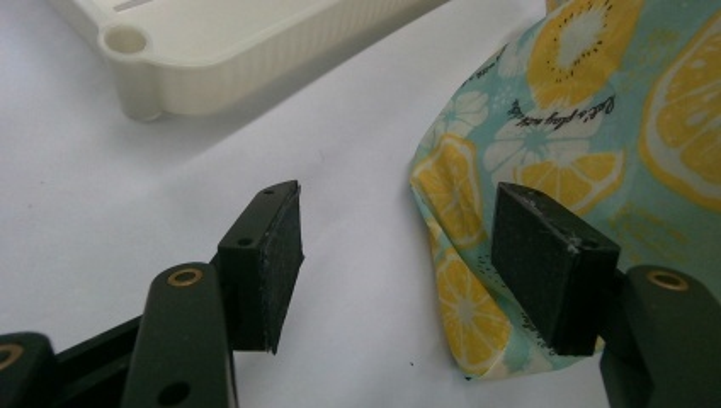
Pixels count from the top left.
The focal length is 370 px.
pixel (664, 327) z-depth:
5.6 cm
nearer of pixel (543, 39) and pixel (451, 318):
pixel (543, 39)
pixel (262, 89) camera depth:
18.7 cm
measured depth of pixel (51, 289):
12.5 cm
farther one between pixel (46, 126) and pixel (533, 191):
pixel (46, 126)
